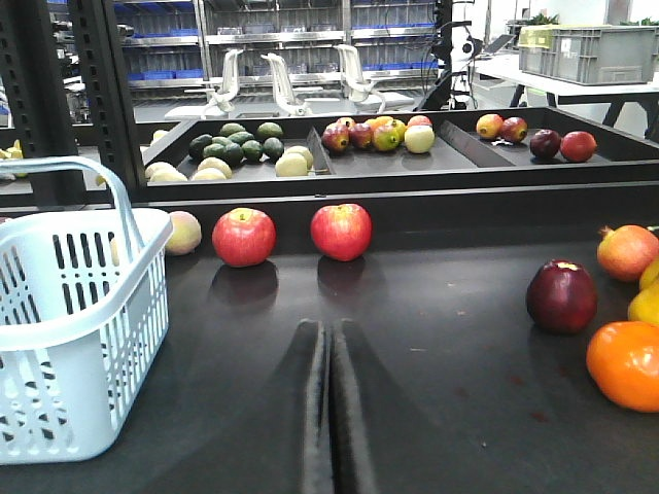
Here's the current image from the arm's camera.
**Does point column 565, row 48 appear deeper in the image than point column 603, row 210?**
yep

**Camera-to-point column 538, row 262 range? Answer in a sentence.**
I'd say 791 mm.

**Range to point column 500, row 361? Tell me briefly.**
Maybe 563 mm.

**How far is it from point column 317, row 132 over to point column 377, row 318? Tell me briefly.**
Roughly 1114 mm.

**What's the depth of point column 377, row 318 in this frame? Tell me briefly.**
Around 660 mm.

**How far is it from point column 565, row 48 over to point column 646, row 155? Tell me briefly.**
About 1349 mm apart.

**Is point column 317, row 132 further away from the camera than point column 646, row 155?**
yep

